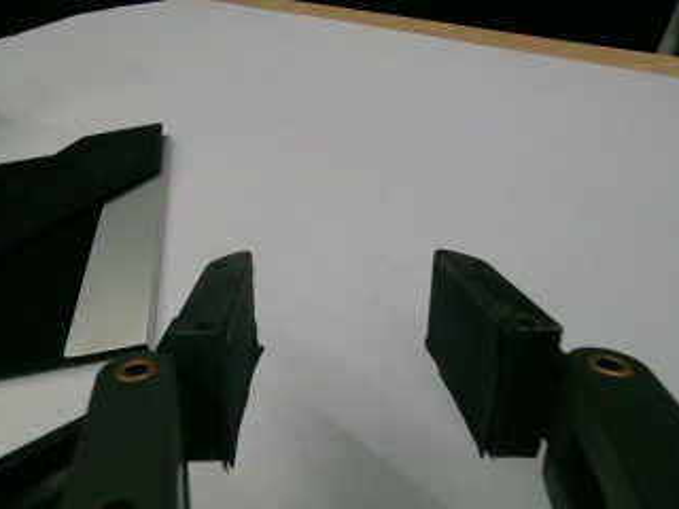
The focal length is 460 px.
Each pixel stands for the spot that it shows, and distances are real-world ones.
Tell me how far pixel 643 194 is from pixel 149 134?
0.253m

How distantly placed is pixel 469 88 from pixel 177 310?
9.33 inches

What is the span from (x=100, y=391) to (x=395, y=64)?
332 mm

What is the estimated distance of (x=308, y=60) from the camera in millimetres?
360

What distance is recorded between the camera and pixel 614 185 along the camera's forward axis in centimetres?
21.7

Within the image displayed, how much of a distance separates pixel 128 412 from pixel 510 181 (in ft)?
0.674

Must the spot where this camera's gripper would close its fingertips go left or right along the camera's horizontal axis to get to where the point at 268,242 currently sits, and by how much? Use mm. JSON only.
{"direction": "left", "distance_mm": 30}

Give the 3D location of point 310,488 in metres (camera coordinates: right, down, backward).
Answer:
(-0.008, 0.061, -0.120)

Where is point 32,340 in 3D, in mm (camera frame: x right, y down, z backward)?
(-109, 31, -155)

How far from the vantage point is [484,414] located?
7.8cm

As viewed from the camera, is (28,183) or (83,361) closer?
(83,361)

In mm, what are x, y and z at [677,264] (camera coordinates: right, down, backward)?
(123, 3, -178)

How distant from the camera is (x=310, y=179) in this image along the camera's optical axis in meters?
0.233

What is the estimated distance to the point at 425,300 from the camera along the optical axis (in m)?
0.169

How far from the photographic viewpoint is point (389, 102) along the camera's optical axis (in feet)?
0.966

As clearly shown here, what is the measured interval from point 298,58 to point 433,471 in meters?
0.326

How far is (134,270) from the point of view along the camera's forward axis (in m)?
0.184

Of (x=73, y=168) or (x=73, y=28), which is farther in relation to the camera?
(x=73, y=28)

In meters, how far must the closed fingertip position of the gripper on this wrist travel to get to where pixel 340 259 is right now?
0.074

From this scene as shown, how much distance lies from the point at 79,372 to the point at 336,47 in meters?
0.321

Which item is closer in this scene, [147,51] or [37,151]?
[37,151]

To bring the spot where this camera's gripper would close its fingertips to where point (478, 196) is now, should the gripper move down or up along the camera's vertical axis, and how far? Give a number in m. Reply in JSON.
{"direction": "up", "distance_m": 0.033}

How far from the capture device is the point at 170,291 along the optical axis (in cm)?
17.8

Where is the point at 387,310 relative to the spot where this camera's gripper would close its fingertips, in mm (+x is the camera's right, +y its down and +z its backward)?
(17, 13, -52)

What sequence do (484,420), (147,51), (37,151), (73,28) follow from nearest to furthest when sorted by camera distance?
(484,420), (37,151), (147,51), (73,28)

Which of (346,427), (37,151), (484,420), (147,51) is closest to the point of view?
(484,420)

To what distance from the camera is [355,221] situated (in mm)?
205
